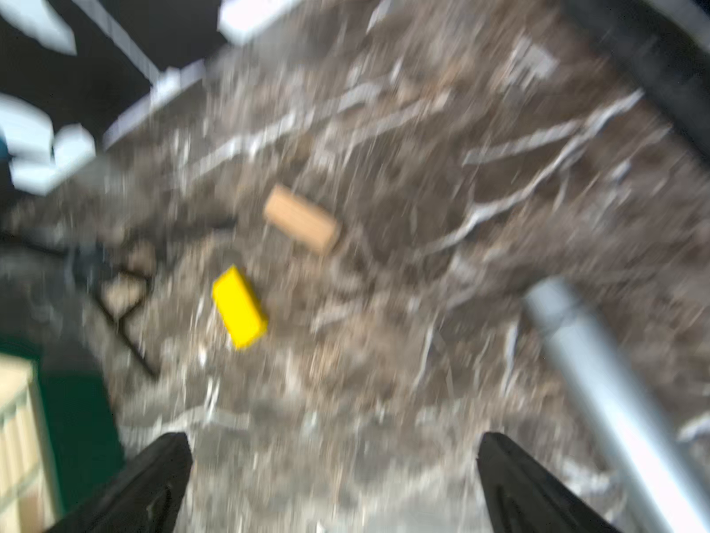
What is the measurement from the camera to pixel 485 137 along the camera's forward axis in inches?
9.88

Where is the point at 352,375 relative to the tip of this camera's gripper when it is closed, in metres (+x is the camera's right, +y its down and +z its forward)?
(0.005, 0.026, 0.137)

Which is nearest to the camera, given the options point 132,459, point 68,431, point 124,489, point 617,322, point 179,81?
point 124,489

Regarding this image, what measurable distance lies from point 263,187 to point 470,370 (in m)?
0.237

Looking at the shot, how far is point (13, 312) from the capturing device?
348 mm

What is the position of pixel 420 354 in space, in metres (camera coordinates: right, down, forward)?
(0.047, 0.061, 0.223)

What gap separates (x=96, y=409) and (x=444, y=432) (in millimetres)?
319

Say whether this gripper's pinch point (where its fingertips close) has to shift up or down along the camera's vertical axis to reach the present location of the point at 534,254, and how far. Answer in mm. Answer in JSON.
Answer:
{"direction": "up", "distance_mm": 60}

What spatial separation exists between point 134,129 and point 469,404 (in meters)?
0.475

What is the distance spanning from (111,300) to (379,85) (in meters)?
0.356

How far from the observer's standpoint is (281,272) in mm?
267

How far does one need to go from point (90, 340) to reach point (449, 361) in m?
0.373

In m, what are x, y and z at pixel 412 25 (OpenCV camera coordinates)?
(0.053, -0.214, 0.295)

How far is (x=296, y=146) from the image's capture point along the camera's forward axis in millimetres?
297

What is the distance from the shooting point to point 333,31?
32.1 centimetres

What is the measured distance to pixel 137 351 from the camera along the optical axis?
0.284 m

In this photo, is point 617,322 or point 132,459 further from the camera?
point 132,459

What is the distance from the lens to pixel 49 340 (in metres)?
0.320

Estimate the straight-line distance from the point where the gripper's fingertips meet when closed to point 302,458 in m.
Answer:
0.160

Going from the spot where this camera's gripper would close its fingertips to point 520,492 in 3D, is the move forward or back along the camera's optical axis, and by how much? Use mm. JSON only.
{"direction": "back", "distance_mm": 18}

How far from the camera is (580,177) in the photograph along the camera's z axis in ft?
0.742

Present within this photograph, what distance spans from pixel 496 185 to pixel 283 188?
0.608ft

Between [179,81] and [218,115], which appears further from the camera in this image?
[179,81]

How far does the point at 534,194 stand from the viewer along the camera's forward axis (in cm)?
23.1

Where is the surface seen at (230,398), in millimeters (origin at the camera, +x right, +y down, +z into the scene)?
(-110, 108, 250)

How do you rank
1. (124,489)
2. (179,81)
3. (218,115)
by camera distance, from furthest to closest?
1. (179,81)
2. (218,115)
3. (124,489)
